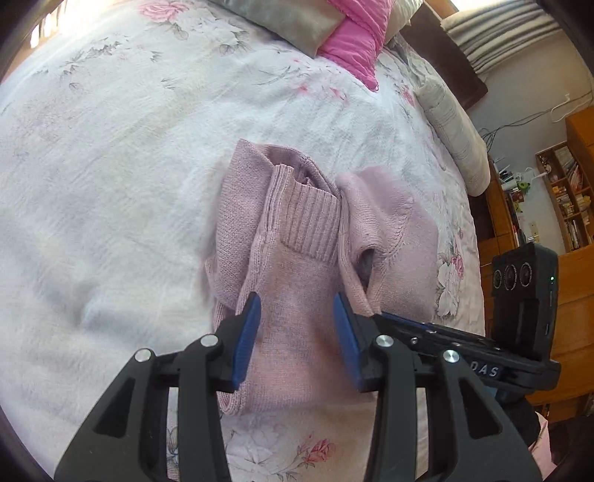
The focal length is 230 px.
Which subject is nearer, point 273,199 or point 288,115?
point 273,199

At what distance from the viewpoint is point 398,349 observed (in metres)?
0.071

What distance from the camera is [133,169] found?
16.2 cm

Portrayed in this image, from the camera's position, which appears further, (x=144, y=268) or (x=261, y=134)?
(x=261, y=134)

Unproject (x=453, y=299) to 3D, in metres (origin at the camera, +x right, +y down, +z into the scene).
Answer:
(0.368, 0.130, 0.440)

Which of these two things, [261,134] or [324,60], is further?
[324,60]

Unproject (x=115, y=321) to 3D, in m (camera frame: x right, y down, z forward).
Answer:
(-0.141, 0.060, 0.127)

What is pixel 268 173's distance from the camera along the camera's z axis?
0.703ft

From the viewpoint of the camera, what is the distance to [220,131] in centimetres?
24.0

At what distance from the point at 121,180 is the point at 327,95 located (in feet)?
1.143

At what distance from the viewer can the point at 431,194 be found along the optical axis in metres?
0.460

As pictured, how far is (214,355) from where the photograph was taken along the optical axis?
2.81 inches

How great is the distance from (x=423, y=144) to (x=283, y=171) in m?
0.562

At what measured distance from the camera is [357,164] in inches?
13.67

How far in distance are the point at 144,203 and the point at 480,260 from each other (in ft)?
7.235

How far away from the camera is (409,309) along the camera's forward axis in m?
0.211

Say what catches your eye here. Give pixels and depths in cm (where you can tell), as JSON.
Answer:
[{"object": "bright pink cloth", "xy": [353, 44]}, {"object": "floral bed sheet", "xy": [111, 185], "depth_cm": 14.4}, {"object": "pink knitted sweater", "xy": [297, 237], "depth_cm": 22.3}, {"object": "rolled blanket", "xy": [456, 129], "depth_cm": 71.8}]

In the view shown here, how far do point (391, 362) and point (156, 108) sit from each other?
29.0 centimetres
